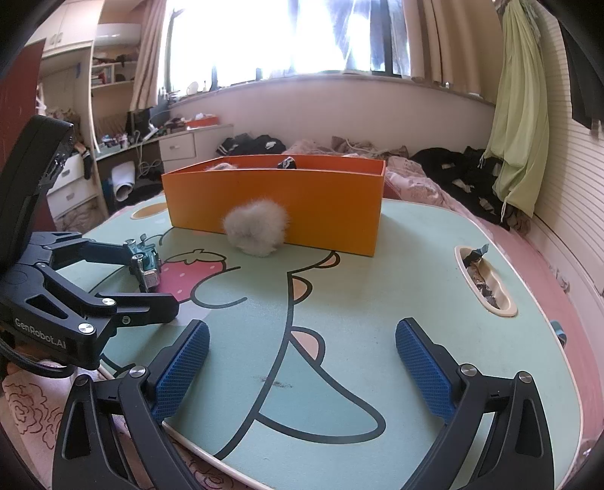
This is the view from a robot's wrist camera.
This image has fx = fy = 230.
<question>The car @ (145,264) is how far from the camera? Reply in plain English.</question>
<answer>14.6 cm.</answer>
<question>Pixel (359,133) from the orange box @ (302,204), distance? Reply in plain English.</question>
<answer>Roughly 123.6 cm in a straight line.</answer>
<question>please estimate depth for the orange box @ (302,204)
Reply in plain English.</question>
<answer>19.2 cm or so.</answer>
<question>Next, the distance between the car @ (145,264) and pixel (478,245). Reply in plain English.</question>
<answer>About 32.9 cm apart.</answer>
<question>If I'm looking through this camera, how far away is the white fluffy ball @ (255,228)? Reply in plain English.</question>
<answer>It's about 18.4 cm away.</answer>
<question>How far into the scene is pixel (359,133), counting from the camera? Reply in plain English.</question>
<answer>Approximately 117.9 cm.</answer>
